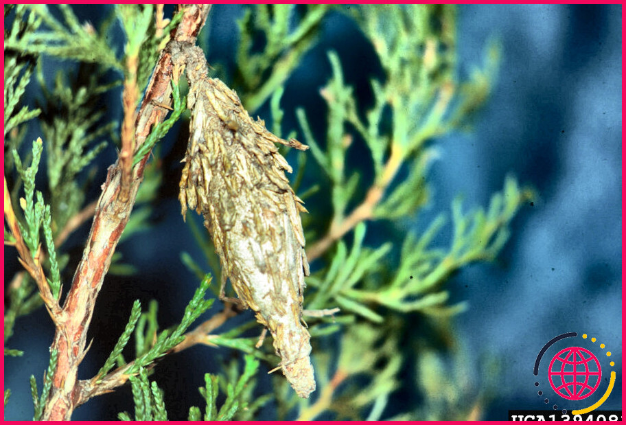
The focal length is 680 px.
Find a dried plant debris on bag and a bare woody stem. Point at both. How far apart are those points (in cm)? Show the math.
Dried plant debris on bag: at (248, 211), depth ≈ 7.9 cm
Bare woody stem: at (110, 231), depth ≈ 8.4 cm
Offset across the image ≈ 1.8 cm
Depth offset = 8.4 − 7.9 = 0.5 cm
Distance = √(offset across the image² + depth offset²) = √(1.8² + 0.5²) = 1.9 cm
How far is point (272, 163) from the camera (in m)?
0.08
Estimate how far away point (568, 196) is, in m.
0.11
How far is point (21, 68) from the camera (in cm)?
9.4
